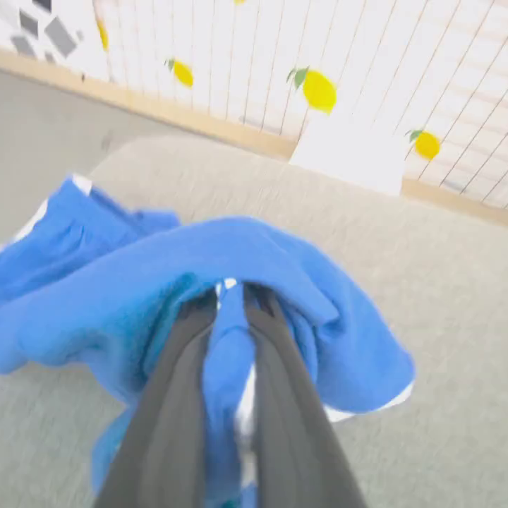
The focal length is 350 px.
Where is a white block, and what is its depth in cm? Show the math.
Pixel: (353, 156)
Edges: (303, 134), (403, 167)
Span in pixels = sqrt((403 - 303)^2 + (167 - 134)^2) = 105 px
Real span ≈ 22.1 cm
Depth = focal length * real span / span in pixels = 350 * 22.1 / 105 = 73.7 cm
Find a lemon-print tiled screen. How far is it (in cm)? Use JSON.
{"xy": [402, 63], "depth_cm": 65.4}
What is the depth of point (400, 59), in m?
0.650
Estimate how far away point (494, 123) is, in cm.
66.0
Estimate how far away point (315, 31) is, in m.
0.674
